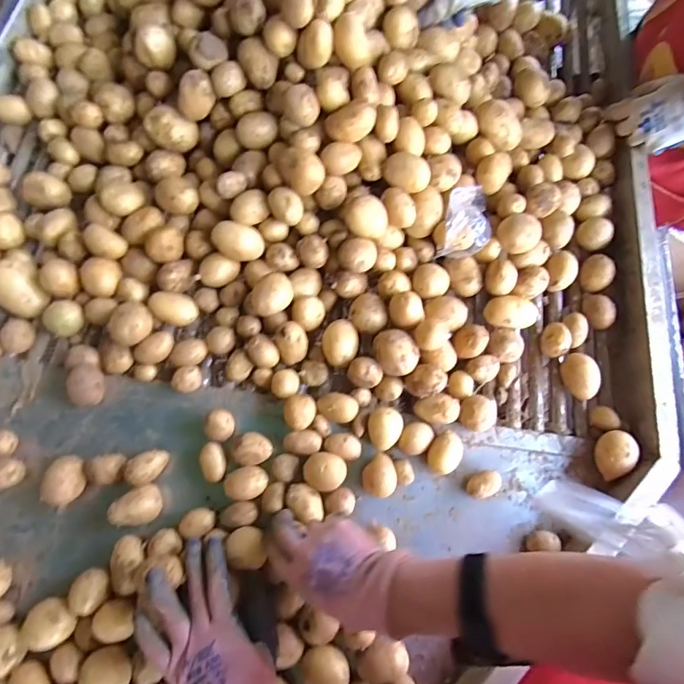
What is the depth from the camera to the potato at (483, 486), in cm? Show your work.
Edge pixels: (465, 484), (502, 484)
Physical span parallel to the image plane ~ 4.4 cm
Span in pixels = 502 - 465 = 37 px
Focal length ~ 440 px
Depth = focal length * physical span / span in pixels = 440 * 4.4 / 37 = 52.3 cm
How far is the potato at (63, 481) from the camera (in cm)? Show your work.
Edge pixels: (63, 456), (63, 508)
Physical span parallel to the image plane ~ 5.9 cm
Span in pixels = 508 - 456 = 52 px
Depth = focal length * physical span / span in pixels = 440 * 5.9 / 52 = 49.9 cm
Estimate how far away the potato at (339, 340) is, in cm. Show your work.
Edge pixels: (340, 319), (339, 367)
Physical span parallel to the image plane ~ 6.0 cm
Span in pixels = sqrt((340 - 339)**2 + (367 - 319)**2) = 48 px
Depth = focal length * physical span / span in pixels = 440 * 6.0 / 48 = 55.0 cm
